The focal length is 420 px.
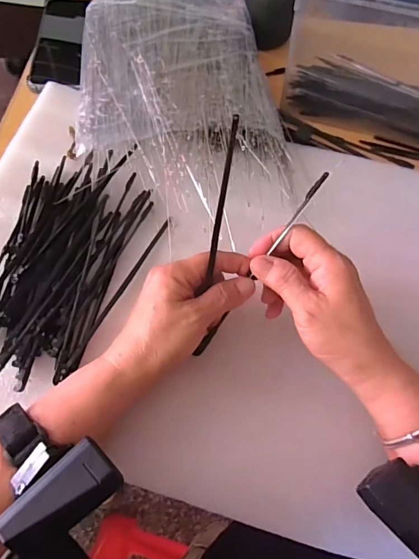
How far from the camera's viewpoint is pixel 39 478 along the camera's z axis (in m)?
0.241

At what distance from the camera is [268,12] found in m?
0.515

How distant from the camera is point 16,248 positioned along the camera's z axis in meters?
0.375

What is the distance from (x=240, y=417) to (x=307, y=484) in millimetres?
70

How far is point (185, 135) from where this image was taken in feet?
1.335

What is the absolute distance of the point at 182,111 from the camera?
425 millimetres

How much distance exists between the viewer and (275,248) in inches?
12.92

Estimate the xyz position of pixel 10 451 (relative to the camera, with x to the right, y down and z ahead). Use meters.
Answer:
(-0.130, 0.112, 0.262)

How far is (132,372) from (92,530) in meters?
0.819

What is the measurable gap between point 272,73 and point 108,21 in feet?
0.655

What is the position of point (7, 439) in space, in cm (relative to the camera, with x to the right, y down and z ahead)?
(-13.4, 10.5, 26.4)

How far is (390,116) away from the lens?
19.47 inches

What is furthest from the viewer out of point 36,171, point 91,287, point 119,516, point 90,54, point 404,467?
point 119,516

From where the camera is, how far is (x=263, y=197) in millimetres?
419

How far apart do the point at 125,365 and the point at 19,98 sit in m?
0.373

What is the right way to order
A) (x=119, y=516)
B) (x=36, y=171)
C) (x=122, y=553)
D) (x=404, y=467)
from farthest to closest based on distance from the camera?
1. (x=119, y=516)
2. (x=122, y=553)
3. (x=36, y=171)
4. (x=404, y=467)

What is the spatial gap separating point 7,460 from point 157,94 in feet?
1.186

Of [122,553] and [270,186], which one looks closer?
[270,186]

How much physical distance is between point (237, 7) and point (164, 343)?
441 millimetres

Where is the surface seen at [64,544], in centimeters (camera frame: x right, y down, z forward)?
(-17.9, 32.5, 49.3)

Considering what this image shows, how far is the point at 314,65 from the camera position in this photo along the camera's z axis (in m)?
0.521

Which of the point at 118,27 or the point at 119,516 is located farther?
the point at 119,516

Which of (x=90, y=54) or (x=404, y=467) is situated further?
(x=90, y=54)
